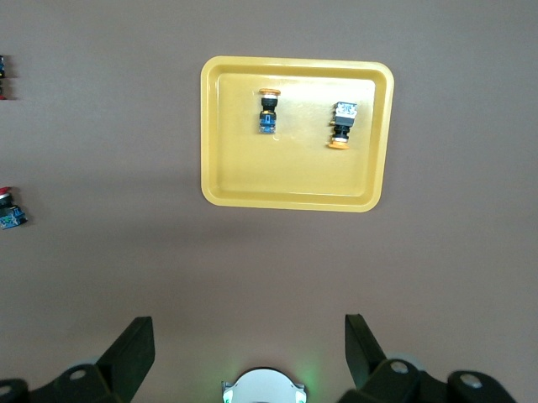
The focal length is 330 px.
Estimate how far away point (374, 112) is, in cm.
58.5
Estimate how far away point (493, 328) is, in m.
0.678
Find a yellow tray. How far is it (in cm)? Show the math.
Location: (287, 168)
Edges: (201, 129), (386, 138)
Span in pixels = sqrt((386 - 201)**2 + (138 - 129)**2) = 185 px
True span ~ 33.2 cm
Depth = focal length * true span / span in pixels = 330 * 33.2 / 185 = 59.2 cm
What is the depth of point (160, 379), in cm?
74.1
